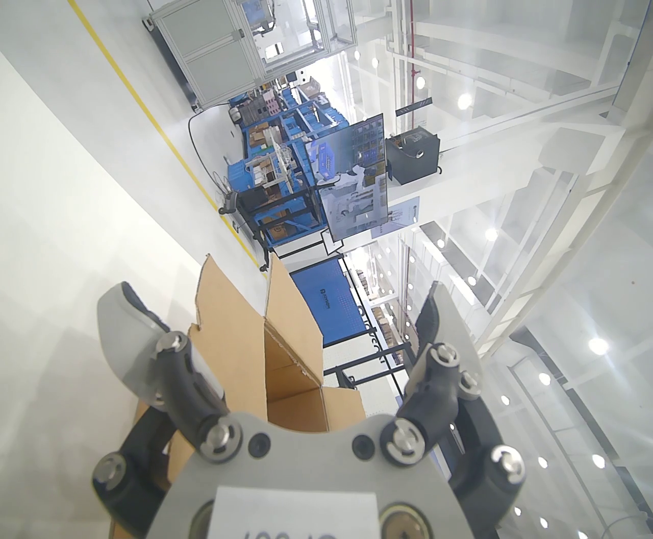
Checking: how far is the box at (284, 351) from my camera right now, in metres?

Maybe 0.376 m.

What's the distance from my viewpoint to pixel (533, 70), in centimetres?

Maybe 313.1 cm.

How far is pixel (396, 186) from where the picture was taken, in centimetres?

Approximately 366.2 cm.

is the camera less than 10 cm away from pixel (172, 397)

yes

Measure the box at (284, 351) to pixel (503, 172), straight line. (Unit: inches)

It comes to 187.7 in.

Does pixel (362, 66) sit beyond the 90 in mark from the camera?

yes

